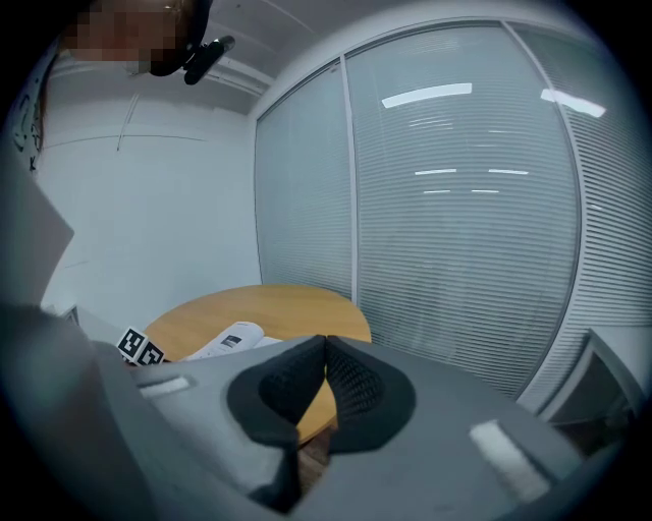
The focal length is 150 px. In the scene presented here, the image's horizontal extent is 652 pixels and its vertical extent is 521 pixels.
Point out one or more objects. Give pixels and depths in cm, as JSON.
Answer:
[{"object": "book", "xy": [229, 341], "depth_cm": 38.6}]

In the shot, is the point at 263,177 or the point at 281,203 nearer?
the point at 281,203

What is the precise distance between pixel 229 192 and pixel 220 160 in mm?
368

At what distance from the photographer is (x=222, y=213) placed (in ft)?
4.230

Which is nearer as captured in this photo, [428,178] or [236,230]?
[428,178]

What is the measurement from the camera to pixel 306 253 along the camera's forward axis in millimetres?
1062

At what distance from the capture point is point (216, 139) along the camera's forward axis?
113.8cm

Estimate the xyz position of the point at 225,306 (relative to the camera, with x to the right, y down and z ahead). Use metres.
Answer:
(-0.533, 0.255, 0.702)

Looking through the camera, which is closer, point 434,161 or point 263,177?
point 434,161

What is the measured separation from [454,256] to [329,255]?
2.153 feet

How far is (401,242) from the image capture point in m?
0.669

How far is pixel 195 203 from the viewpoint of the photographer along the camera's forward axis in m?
1.133

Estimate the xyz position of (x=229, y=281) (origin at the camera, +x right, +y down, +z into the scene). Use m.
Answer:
(-0.972, 0.231, 1.375)

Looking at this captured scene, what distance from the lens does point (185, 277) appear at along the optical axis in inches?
44.72

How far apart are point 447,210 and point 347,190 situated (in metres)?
0.499

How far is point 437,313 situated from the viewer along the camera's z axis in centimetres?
59.9

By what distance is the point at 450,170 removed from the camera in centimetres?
48.2

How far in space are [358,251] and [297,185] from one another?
0.644 meters
